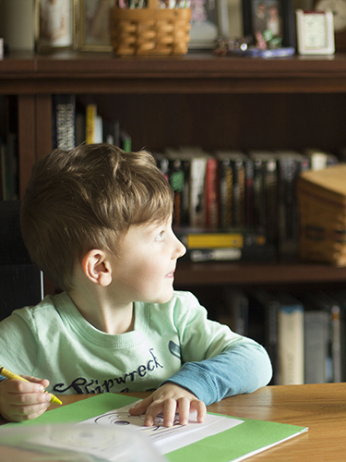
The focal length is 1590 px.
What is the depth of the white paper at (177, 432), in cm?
224.0
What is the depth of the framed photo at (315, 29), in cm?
331.4
